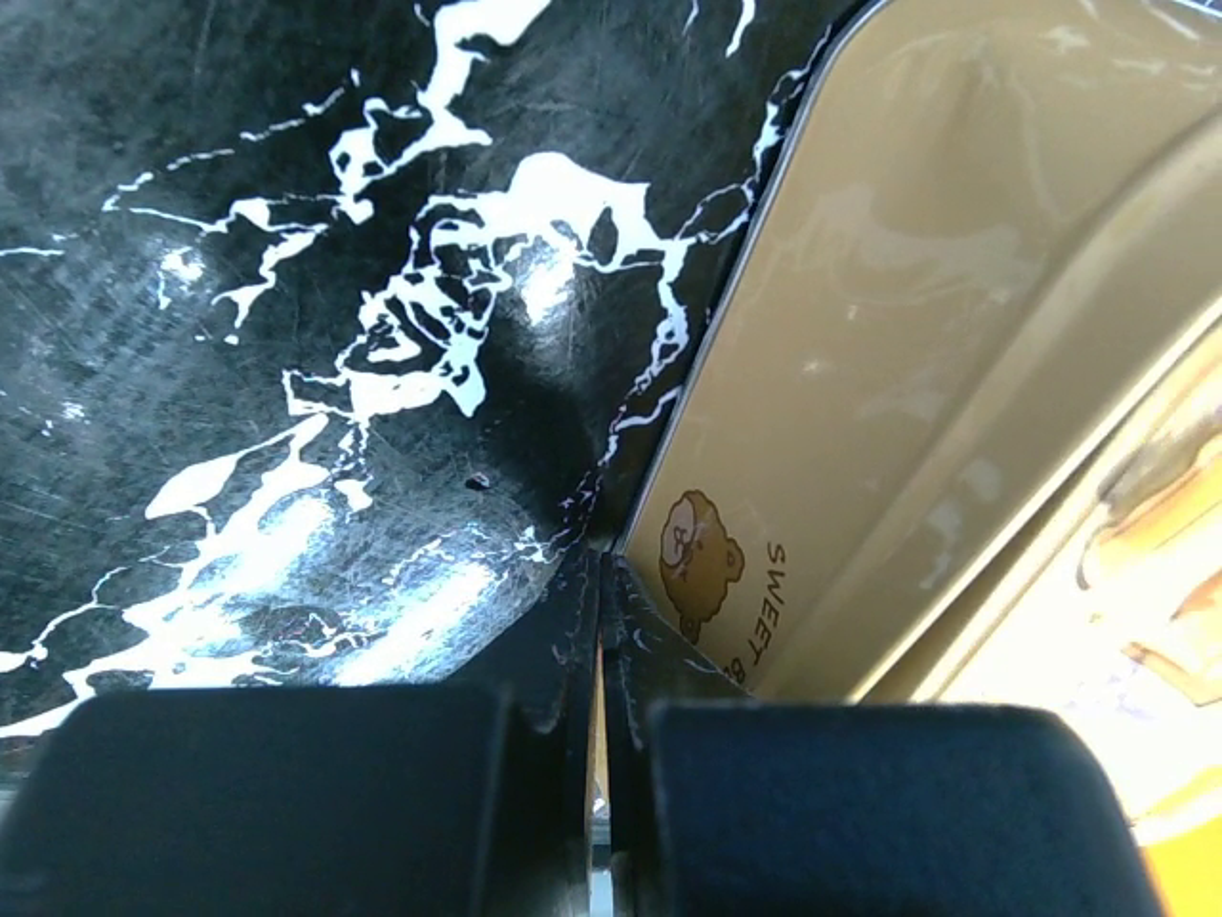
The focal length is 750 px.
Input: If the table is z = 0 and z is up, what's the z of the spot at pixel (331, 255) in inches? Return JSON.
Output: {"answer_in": 0.0}
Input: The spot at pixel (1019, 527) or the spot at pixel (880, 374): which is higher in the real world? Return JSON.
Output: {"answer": "spot at pixel (1019, 527)"}
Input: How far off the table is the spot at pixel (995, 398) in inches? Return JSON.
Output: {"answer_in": 1.9}
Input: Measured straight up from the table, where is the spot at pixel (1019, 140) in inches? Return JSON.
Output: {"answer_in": 1.3}
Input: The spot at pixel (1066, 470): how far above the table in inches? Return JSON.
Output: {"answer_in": 2.3}
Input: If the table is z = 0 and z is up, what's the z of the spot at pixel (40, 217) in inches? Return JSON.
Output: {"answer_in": 0.0}
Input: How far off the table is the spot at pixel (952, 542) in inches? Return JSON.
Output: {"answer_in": 2.2}
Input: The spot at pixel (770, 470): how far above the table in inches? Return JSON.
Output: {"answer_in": 1.1}
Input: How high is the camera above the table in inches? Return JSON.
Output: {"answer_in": 3.4}
